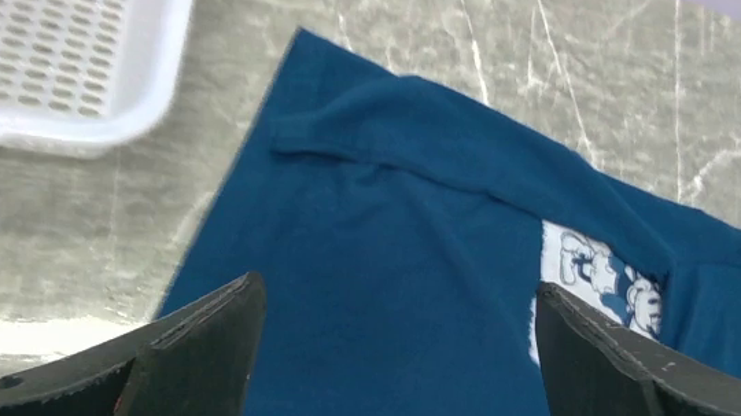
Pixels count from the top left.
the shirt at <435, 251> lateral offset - Right: 1.6 centimeters.
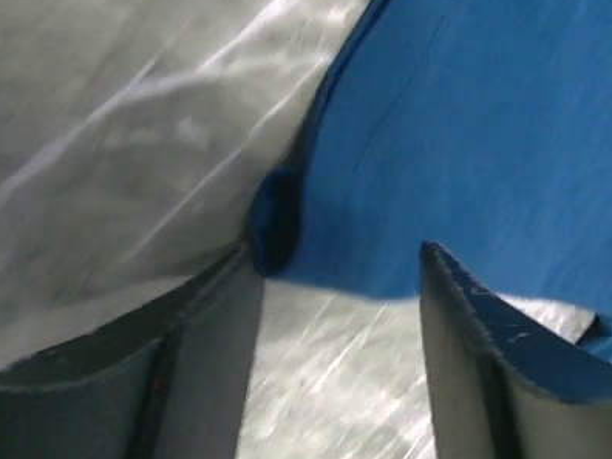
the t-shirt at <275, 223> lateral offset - Left: 1.5 centimeters.
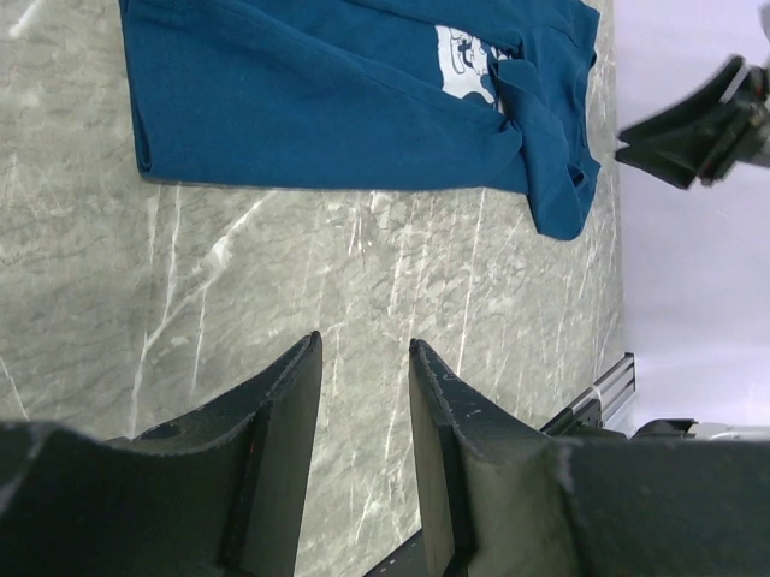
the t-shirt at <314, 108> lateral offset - Left: 4.2 centimeters.
